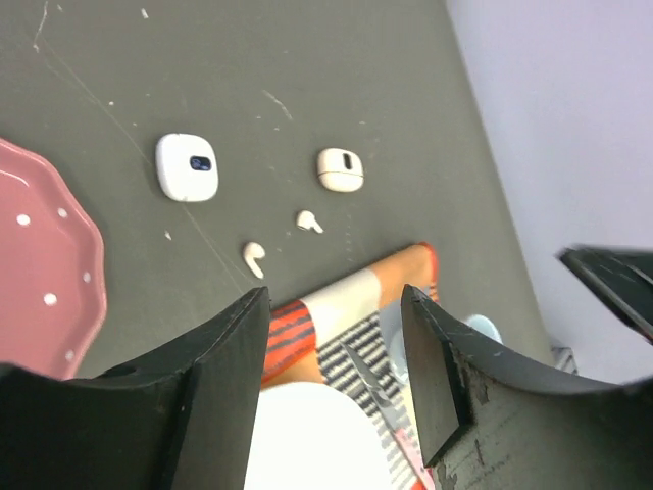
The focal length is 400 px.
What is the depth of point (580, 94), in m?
0.635
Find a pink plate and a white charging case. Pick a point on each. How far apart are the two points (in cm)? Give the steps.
Pink plate: at (53, 296), depth ≈ 24.6 cm
White charging case: at (187, 165), depth ≈ 30.2 cm
Gap across the image ≈ 11.2 cm
Depth gap = 30.2 - 24.6 = 5.6 cm
Straight-line distance = sqrt(gap across the image^2 + depth gap^2) = sqrt(11.2^2 + 5.6^2) = 12.5 cm
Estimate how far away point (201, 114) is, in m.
0.345
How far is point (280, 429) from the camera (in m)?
0.315
